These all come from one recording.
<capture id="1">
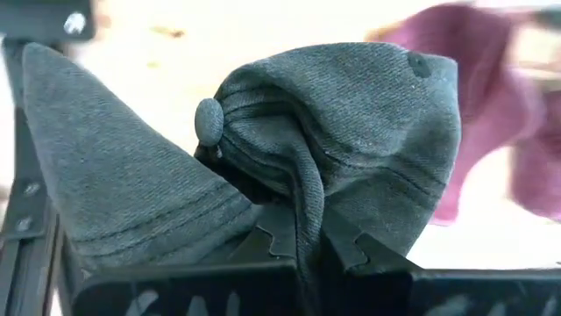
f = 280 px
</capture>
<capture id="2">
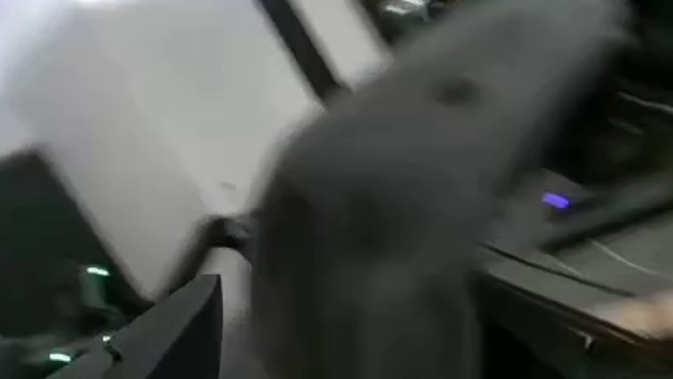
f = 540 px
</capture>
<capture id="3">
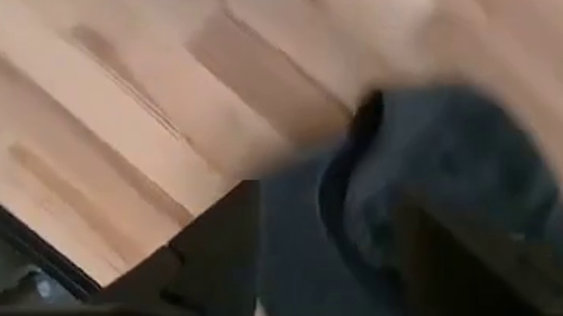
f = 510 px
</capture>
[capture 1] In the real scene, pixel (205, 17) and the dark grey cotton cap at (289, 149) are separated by 16.5 centimetres, point to point.
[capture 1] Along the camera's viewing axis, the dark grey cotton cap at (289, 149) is 10.0 centimetres out.
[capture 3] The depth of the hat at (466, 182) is 33.3 centimetres.
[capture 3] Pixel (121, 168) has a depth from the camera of 36.8 centimetres.
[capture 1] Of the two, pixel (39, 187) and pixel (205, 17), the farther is pixel (205, 17).
